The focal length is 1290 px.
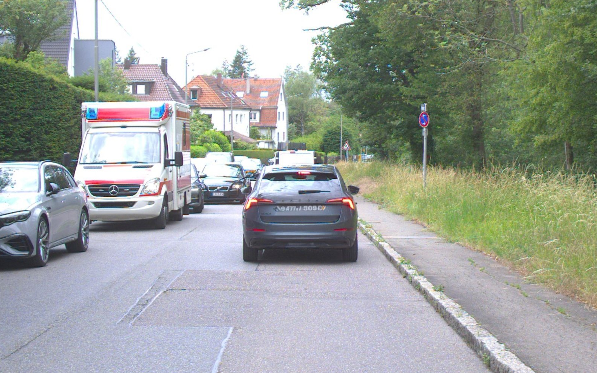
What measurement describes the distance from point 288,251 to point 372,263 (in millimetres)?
1339

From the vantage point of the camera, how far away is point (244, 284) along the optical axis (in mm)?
15957

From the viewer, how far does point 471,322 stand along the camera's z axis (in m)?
11.5

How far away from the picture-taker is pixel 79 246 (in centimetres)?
2095

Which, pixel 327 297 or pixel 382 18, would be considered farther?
pixel 382 18

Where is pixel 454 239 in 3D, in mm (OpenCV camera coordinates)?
(2728, 926, 22577)

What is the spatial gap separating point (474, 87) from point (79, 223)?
27.0 metres

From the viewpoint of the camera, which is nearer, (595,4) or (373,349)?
(373,349)

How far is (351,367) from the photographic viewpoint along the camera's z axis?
9.58 meters

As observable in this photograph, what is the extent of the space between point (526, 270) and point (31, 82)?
2727 cm

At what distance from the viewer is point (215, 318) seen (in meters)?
12.4

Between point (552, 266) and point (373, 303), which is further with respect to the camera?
point (552, 266)

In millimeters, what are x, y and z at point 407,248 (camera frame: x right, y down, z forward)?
(1776, 999, 21120)

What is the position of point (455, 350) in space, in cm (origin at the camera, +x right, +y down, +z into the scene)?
(129, 133, 1061)

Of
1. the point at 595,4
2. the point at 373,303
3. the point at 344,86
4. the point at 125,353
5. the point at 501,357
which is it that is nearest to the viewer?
the point at 501,357

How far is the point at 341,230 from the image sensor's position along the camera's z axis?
18167 millimetres

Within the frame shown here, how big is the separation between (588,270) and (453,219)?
40.3 ft

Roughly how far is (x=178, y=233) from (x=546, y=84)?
10.5 m

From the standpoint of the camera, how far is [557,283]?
49.3ft

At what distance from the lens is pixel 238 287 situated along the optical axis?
15.6 metres

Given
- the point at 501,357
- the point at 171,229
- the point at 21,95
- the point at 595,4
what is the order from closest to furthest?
the point at 501,357 → the point at 595,4 → the point at 171,229 → the point at 21,95

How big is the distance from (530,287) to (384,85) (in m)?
40.6

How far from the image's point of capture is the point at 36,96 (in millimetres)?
41102
